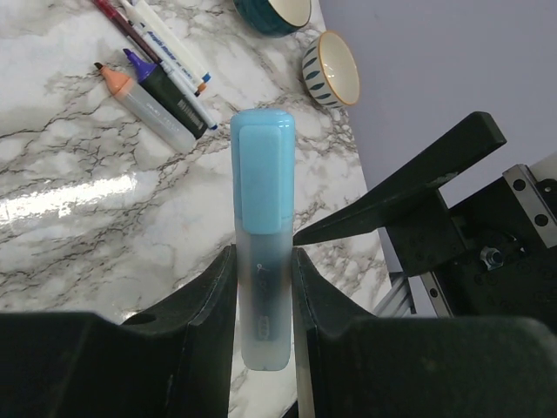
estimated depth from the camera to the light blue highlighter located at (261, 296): 14.3 cm
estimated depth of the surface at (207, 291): 9.5 cm
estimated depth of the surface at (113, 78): 28.2 cm
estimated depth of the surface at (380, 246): 64.1 cm
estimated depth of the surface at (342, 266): 53.1 cm
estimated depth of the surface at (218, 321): 9.2 cm
